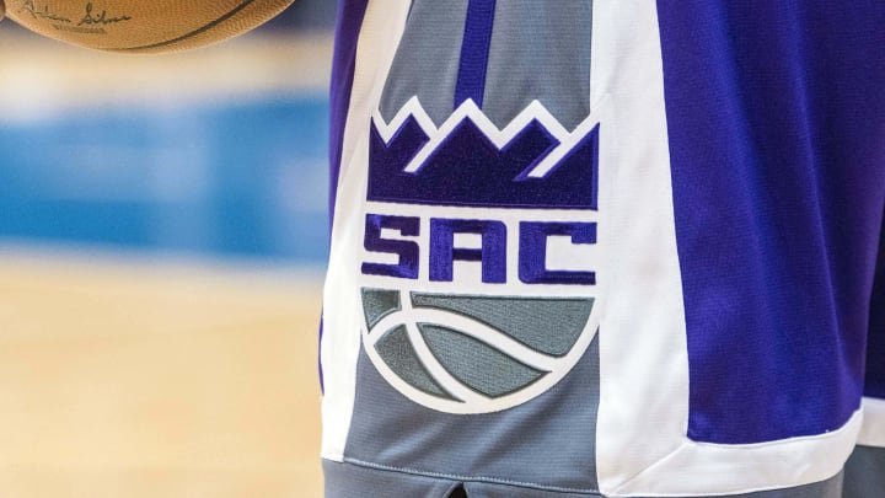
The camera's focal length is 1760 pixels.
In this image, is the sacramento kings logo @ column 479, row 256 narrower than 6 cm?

Nope.

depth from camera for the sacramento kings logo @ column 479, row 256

Approximately 85.1 cm.

